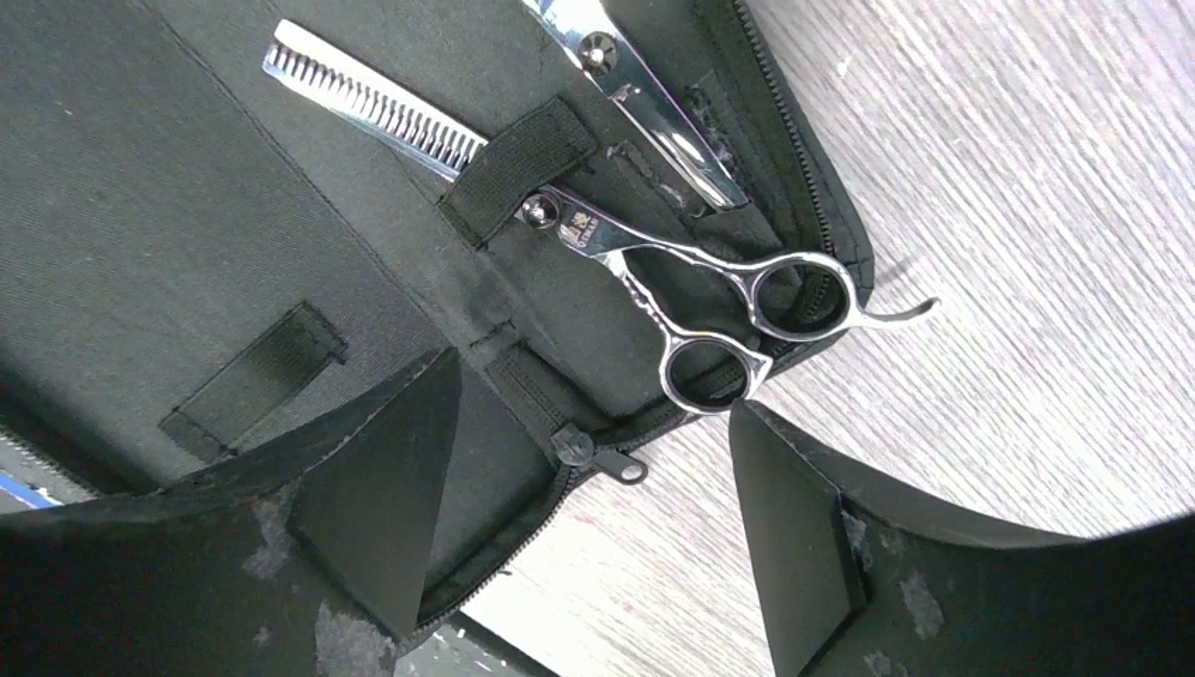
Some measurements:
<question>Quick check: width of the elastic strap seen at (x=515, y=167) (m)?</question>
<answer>Approx. 0.015 m</answer>
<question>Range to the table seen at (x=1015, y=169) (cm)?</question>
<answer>Approx. 14.7 cm</answer>
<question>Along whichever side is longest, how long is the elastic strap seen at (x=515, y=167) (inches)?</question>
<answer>Approx. 1.6 in</answer>
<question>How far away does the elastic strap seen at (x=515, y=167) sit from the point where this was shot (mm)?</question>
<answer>Approx. 145 mm</answer>
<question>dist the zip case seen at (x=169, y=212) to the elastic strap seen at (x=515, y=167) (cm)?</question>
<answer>Approx. 8.5 cm</answer>
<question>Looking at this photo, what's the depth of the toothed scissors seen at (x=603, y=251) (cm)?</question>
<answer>Approx. 15.3 cm</answer>
